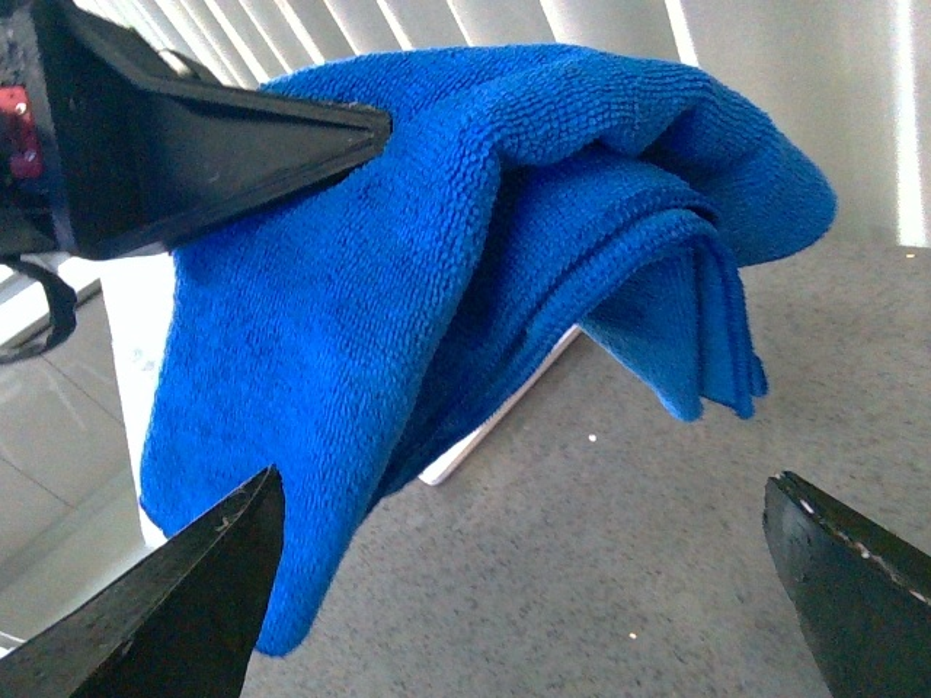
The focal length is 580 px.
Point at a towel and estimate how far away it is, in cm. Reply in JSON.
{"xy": [554, 188], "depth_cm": 13.8}
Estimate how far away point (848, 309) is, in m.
0.456
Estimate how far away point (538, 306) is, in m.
0.145
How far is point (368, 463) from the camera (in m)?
0.152
